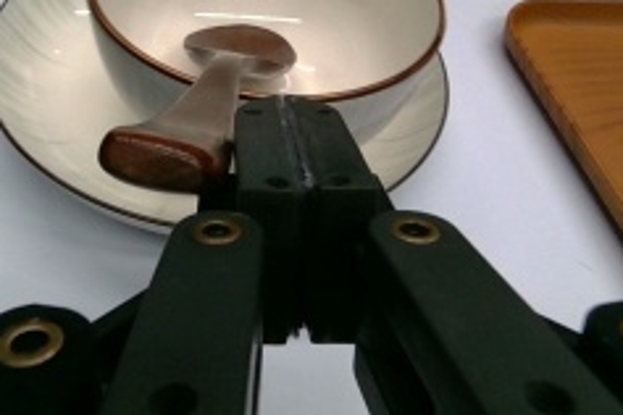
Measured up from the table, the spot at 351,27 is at 4.2 cm.
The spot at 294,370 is 0.0 cm above the table.
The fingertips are 8.8 cm off the table.
